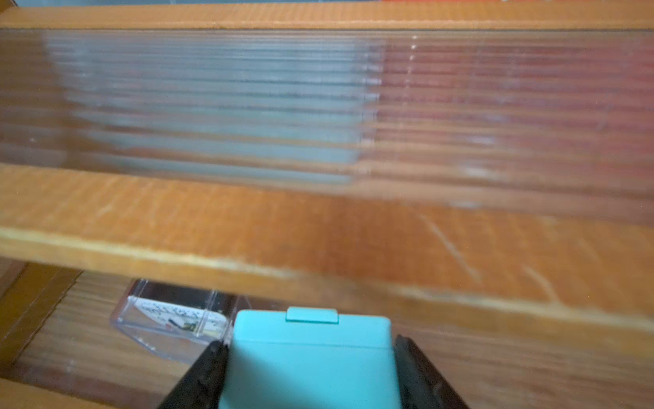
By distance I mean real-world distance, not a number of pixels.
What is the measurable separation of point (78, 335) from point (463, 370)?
0.889 ft

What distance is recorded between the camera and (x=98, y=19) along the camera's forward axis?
143mm

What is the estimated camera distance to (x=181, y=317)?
0.13 meters

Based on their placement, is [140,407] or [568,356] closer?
[140,407]

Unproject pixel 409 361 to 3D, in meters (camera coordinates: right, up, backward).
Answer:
(0.025, -0.046, -0.084)

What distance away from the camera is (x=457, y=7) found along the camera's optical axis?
13.0 cm

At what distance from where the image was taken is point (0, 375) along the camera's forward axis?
16.4 centimetres

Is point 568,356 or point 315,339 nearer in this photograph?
point 315,339

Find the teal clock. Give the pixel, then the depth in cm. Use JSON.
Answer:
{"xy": [311, 378], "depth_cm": 8.3}

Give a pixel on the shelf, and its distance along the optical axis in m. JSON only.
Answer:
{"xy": [309, 235], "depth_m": 0.049}

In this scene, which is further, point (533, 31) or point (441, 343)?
point (441, 343)

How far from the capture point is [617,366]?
179mm

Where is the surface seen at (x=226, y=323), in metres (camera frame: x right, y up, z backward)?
(-0.051, -0.056, -0.131)

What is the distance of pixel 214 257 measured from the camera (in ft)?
0.15

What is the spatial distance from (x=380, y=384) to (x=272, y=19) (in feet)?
0.51

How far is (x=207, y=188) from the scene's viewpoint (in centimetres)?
5.6

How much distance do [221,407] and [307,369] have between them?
2.7 cm

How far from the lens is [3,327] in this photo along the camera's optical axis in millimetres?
166

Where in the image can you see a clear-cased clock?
(169,321)

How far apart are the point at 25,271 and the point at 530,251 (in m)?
0.29
